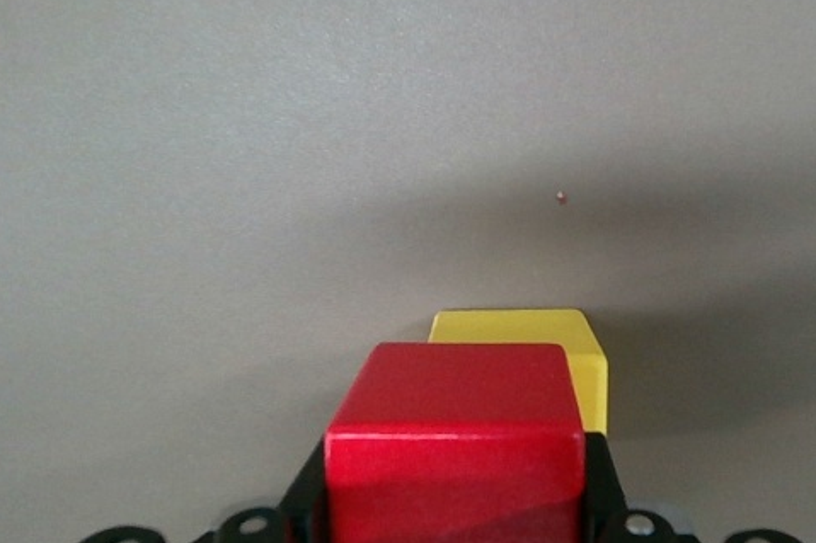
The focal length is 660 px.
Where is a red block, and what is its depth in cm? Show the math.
Location: (455, 474)
Opposite edges: (327, 480), (583, 480)
Apparent span = 583 - 327 = 256 px
Physical span ≈ 4.9 cm
Depth = focal length · physical span / apparent span = 660 · 4.9 / 256 = 12.6 cm
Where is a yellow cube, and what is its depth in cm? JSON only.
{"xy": [564, 327], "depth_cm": 20.7}
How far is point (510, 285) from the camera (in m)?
0.220
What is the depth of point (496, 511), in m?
0.127
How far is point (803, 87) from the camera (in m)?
0.215
